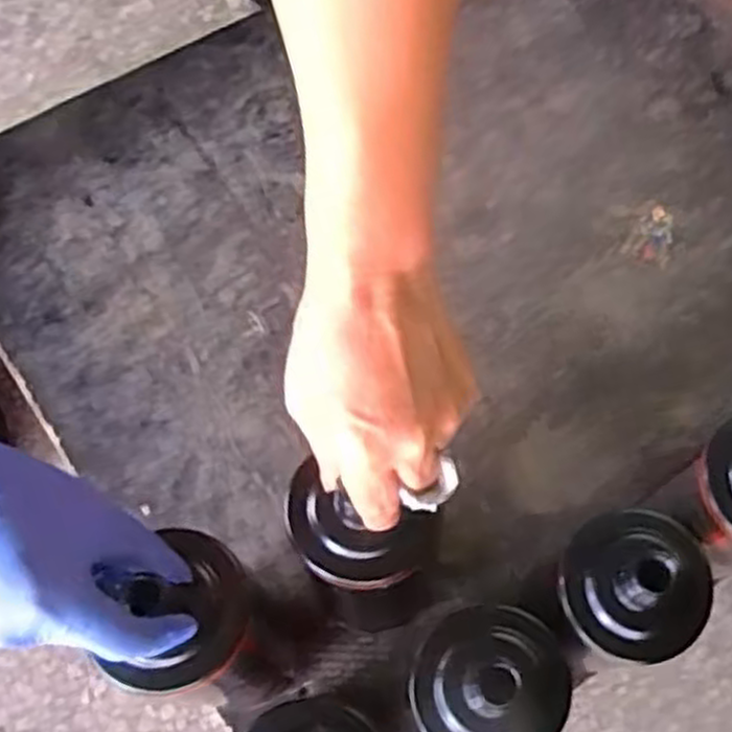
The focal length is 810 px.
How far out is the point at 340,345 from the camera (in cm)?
32.7

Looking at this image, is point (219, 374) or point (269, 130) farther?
point (269, 130)

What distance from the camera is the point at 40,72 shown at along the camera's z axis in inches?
34.40

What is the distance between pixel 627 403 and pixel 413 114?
36.2 centimetres

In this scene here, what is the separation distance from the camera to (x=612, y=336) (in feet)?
2.008

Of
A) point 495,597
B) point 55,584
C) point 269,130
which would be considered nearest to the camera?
point 55,584

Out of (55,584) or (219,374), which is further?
(219,374)

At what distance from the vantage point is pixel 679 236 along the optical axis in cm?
64.3

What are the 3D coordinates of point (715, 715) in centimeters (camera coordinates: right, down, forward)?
(28.7, 28.7, 60.1)

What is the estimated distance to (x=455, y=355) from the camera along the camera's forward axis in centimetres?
33.7

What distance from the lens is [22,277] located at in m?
0.659

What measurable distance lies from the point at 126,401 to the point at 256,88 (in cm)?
28.4

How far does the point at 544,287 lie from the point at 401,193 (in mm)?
335

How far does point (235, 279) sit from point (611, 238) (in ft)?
0.974

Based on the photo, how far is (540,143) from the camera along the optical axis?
680 millimetres

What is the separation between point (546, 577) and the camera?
55.1 centimetres

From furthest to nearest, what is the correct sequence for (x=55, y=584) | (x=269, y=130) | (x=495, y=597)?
(x=269, y=130), (x=495, y=597), (x=55, y=584)

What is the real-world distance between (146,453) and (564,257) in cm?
34.8

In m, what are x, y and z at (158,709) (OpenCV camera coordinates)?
(-0.163, 0.276, 0.645)

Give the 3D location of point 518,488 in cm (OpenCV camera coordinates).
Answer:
(11.3, 9.1, 57.5)

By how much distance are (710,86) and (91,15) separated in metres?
0.598

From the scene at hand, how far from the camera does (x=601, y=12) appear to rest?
28.65 inches

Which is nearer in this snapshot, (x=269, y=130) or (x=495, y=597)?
(x=495, y=597)
